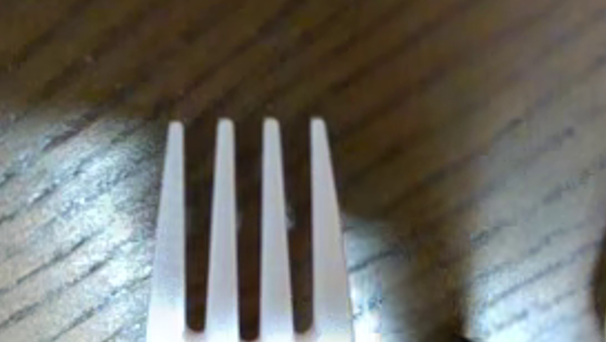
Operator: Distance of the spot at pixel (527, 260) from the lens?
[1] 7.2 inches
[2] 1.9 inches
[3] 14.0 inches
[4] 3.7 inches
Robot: [4] 3.7 inches
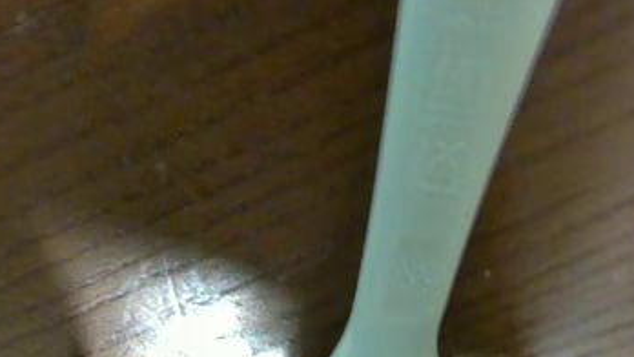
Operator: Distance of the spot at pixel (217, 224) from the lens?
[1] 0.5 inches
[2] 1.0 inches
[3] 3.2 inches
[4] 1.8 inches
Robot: [3] 3.2 inches
